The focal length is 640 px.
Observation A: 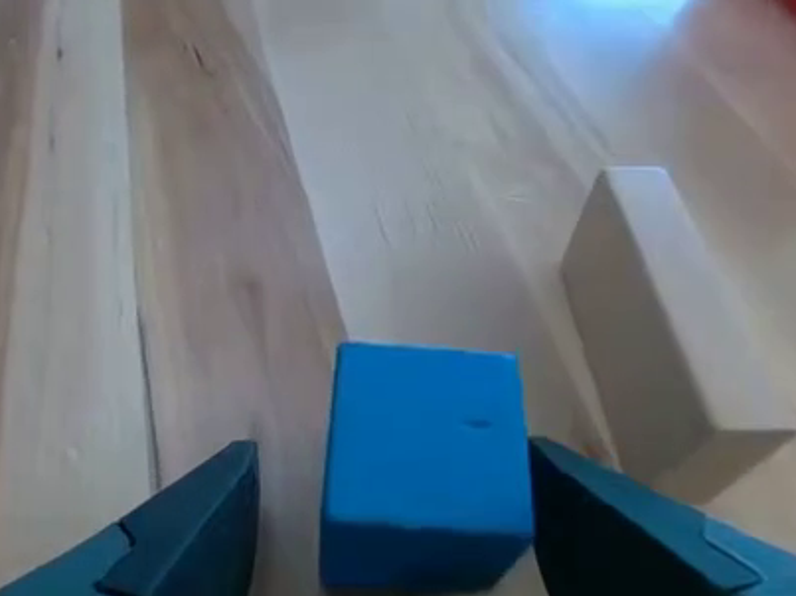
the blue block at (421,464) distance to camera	9.2 cm
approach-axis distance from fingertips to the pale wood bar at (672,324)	0.9 cm
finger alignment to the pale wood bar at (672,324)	4.7 cm right and 2.3 cm up
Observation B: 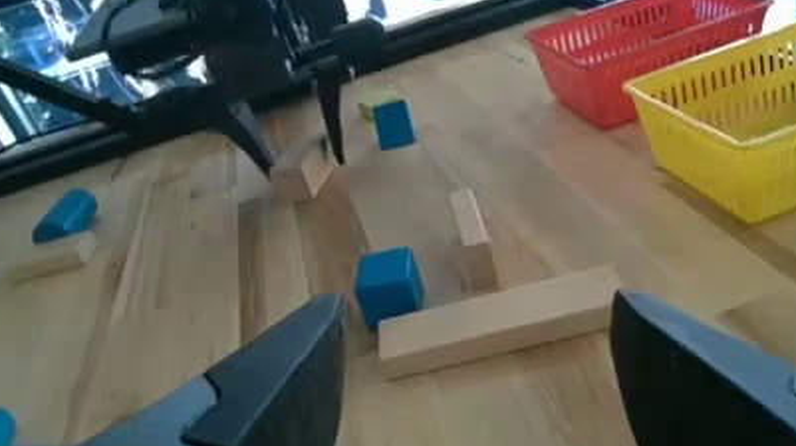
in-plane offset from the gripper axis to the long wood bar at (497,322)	2.5 cm right and 10.3 cm down
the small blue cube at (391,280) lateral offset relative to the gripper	2.7 cm left
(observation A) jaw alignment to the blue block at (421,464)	0.2 cm right and 0.9 cm up
